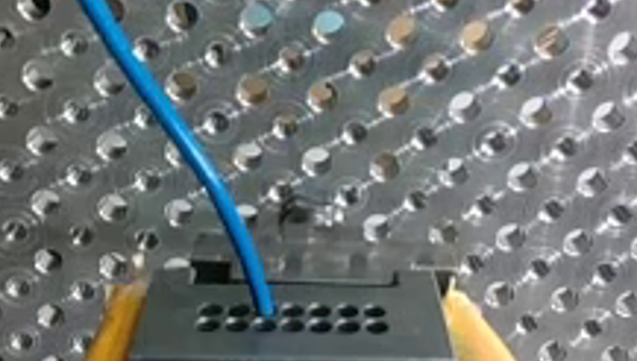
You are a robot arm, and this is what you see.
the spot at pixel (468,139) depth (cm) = 25.6
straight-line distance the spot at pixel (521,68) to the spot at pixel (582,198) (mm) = 45
